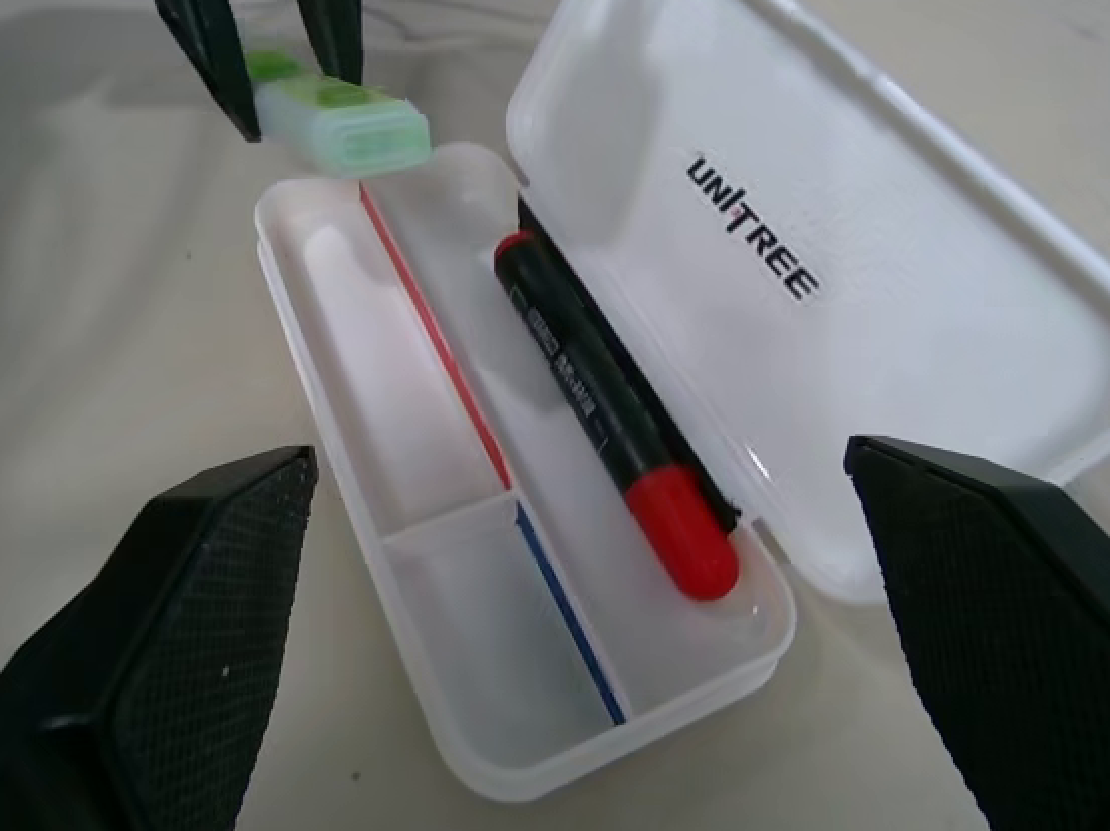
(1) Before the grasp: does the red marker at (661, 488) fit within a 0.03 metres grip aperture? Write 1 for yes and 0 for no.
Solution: 1
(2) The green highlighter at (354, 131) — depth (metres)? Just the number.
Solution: 0.181
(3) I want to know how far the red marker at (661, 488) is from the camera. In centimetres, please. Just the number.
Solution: 19.4
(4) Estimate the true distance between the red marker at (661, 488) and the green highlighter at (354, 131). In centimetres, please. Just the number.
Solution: 11.1
